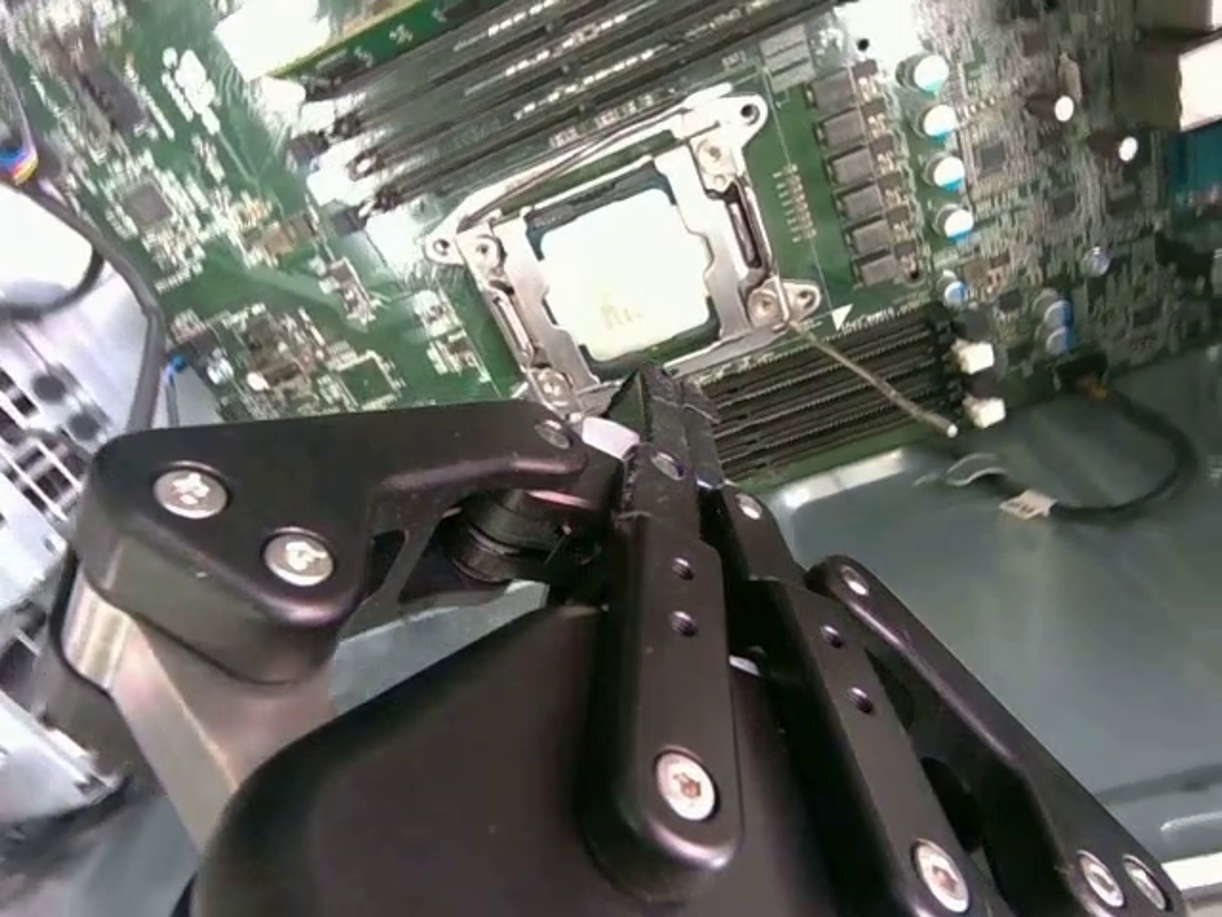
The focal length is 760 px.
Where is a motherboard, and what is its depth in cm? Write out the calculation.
Location: (379, 201)
Edges: (123, 241), (1167, 241)
Apparent size = 1167 − 123 = 1044 px
Real size ≈ 30.6 cm
Distance = focal length × real size ÷ apparent size = 760 × 30.6 ÷ 1044 = 22.3 cm
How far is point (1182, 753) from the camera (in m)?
0.151
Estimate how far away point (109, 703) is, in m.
0.074
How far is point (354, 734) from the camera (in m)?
0.060
